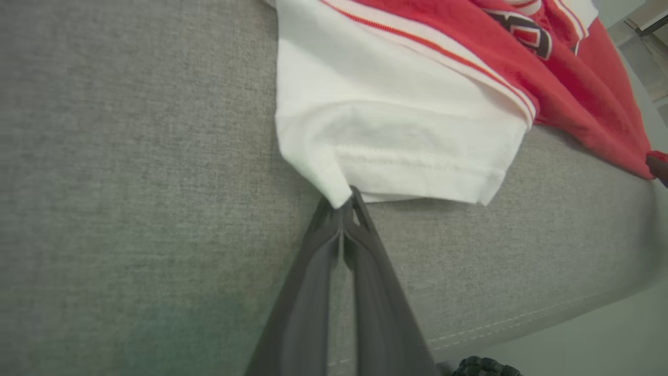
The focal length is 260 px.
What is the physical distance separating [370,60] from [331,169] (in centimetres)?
5.6

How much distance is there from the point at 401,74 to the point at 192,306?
12.7 centimetres

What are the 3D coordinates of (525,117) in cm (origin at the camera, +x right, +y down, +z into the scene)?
(10.2, -3.4, 13.3)

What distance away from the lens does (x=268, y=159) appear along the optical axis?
0.097 meters

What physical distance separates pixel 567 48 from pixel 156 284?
26.9 cm

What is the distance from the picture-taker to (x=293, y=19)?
0.104 metres

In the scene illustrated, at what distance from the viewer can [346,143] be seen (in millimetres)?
105

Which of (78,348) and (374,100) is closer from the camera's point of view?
(78,348)

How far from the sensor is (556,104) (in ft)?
0.502

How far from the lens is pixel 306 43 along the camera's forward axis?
0.108 m

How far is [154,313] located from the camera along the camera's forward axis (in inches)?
3.05

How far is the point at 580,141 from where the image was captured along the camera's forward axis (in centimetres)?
17.8

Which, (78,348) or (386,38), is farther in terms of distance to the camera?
(386,38)

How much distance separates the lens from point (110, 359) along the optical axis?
72 mm

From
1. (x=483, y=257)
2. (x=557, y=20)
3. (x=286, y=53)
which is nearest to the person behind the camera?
(x=286, y=53)

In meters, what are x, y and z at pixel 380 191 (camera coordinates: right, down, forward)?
(0.020, 0.005, 0.109)

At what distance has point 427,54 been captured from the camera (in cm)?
12.5

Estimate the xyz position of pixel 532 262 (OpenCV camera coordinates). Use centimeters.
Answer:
(11.3, 4.7, 14.2)

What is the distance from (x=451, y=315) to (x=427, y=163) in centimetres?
7.2

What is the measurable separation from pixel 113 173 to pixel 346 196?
0.253 ft

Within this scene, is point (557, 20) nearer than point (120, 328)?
No

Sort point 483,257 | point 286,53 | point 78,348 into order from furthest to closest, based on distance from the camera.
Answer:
point 483,257
point 286,53
point 78,348

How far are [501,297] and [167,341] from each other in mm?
150
